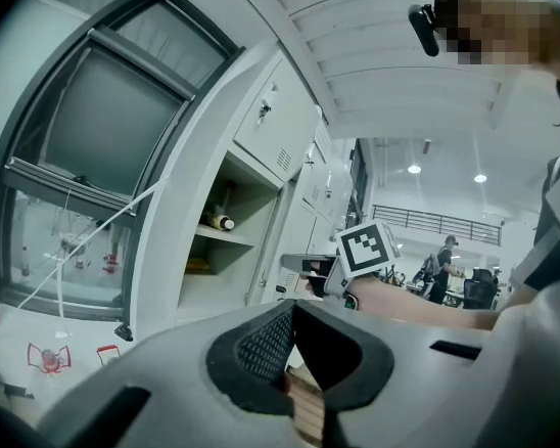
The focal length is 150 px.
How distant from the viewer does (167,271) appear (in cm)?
32.4

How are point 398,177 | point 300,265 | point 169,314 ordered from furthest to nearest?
point 398,177
point 169,314
point 300,265

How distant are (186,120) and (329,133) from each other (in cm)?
164.7

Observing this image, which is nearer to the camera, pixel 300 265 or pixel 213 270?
pixel 300 265

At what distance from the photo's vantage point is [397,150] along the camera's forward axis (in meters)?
3.998

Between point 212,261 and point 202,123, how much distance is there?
0.611 m

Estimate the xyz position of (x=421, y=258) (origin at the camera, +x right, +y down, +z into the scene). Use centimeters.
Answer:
(536.2, 132.9, 447.3)

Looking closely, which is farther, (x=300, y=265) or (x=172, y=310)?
(x=172, y=310)

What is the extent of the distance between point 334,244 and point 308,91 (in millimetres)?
1556

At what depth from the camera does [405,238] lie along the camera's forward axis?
4.888 m

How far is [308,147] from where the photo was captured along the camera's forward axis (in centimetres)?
63.0

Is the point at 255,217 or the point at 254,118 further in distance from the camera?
the point at 255,217

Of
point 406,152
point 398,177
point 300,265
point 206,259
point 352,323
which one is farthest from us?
point 398,177

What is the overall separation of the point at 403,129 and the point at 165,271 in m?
2.133

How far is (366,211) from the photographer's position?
545.5 centimetres

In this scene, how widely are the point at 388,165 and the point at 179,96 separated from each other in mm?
6388

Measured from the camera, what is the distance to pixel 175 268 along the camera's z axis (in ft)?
1.025

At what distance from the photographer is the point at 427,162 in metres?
3.642

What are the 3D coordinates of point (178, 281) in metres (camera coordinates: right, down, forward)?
(-0.240, 0.135, 0.319)

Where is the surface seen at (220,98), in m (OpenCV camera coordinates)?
(-0.257, -0.520, 0.523)

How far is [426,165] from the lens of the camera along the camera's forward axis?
3.759 metres

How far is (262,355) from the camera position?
68mm

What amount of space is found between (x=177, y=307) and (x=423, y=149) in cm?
605.2
